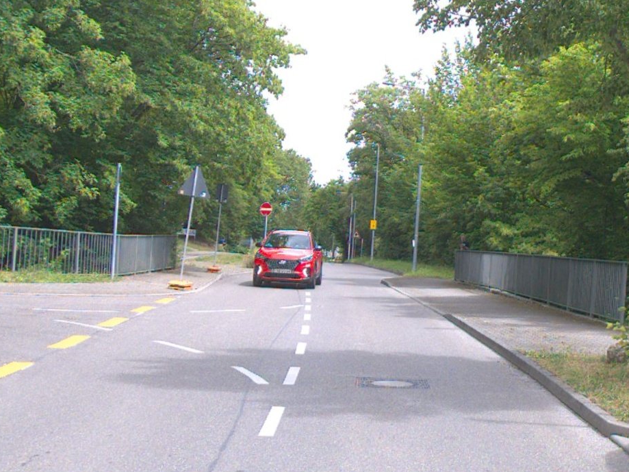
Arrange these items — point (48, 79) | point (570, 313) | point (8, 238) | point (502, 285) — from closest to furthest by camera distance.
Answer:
1. point (570, 313)
2. point (8, 238)
3. point (502, 285)
4. point (48, 79)

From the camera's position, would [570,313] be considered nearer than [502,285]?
Yes

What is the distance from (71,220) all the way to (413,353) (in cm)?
1942

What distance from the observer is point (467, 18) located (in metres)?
12.7

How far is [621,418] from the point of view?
348 inches

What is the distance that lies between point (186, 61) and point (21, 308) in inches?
609

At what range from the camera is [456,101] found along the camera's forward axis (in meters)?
40.2

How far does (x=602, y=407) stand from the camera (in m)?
9.48

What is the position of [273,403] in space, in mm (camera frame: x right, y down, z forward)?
(-376, 1497, 10418)

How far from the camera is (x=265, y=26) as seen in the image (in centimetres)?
3527

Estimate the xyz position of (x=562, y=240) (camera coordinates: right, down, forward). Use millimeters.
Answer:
(6475, 96, 28436)

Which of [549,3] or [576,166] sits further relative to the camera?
[576,166]

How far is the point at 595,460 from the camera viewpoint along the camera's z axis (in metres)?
7.75

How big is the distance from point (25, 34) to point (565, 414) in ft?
67.5

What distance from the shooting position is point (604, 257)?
80.5 feet

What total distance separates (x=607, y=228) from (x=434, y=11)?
16.2 m

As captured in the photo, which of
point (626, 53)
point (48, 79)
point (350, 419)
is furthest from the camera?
point (48, 79)

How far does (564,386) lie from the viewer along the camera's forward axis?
36.1 feet

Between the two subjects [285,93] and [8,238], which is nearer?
[8,238]

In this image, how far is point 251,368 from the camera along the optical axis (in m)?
13.0

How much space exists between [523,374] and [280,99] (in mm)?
24801

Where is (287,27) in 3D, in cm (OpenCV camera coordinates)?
(-85, -631, 3537)

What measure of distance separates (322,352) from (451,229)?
38.7m
